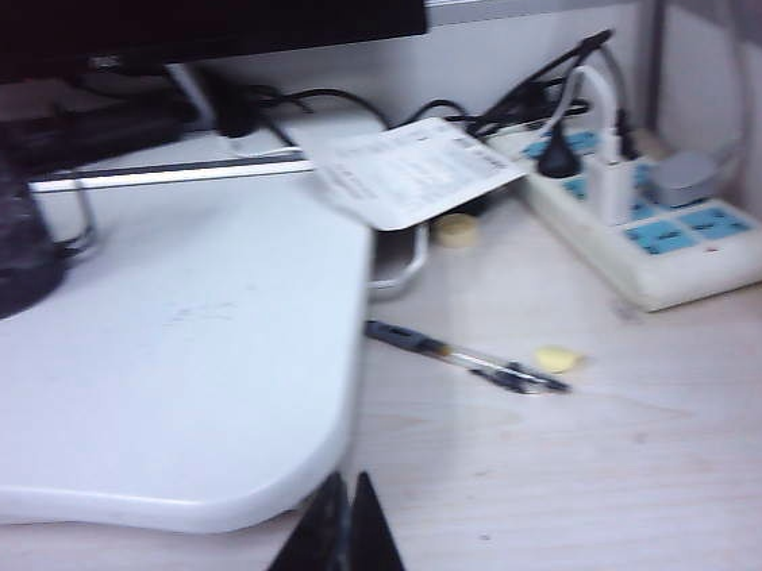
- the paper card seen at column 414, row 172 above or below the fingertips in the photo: above
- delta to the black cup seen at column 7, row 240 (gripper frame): left: 22.6 centimetres / down: 10.2 centimetres / forward: 23.7 centimetres
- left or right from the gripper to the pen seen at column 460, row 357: right
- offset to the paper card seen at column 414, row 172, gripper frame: right: 0.6 centimetres / down: 11.2 centimetres / forward: 35.9 centimetres
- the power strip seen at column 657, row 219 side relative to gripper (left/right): right
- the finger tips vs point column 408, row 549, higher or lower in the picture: higher
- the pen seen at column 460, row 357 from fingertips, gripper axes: right: 3.6 centimetres / down: 17.0 centimetres / forward: 21.9 centimetres
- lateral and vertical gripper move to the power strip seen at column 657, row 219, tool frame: right: 17.4 centimetres / down: 12.5 centimetres
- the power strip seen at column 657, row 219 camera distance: 42.4 centimetres
